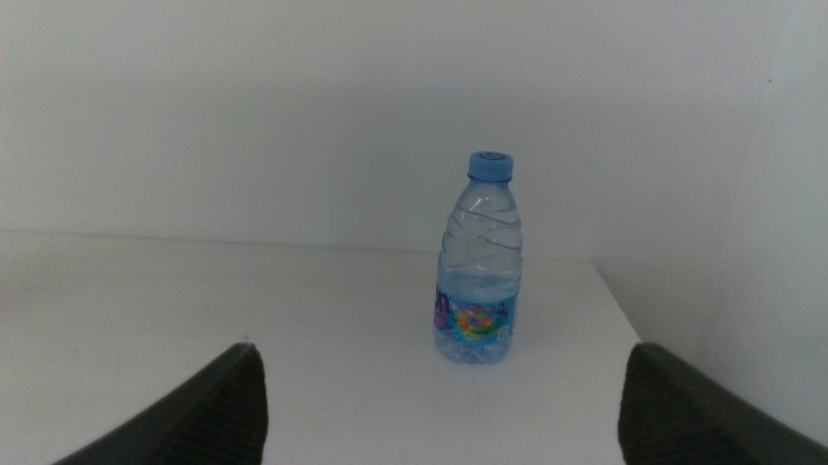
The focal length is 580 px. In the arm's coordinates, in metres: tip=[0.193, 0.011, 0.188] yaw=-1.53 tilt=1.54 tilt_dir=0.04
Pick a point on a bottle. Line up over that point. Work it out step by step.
Bottle: pixel (479, 265)
Going straight down, the gripper lands: below the picture
Gap right in the picture ≈ 0.050 m
Gap up in the picture ≈ 0.298 m
Picture right, in the arm's axes = (cos(yaw), sin(yaw)) = (cos(-1.53), sin(-1.53)) = (0.041, -0.999)
Picture up, in the arm's axes = (-sin(yaw), cos(yaw)) = (0.999, 0.041)
Move = gap right × picture right + gap up × picture up = 0.050 × (0.041, -0.999) + 0.298 × (0.999, 0.041) = (0.300, -0.038) m
Goal = tip + move = (0.193, 0.011) + (0.300, -0.038) = (0.493, -0.027) m
Length of the move = √(0.300² + (-0.038)²) = 0.302 m
Lined up already (within 0.02 m)? 0.302 ≥ 0.02, so no
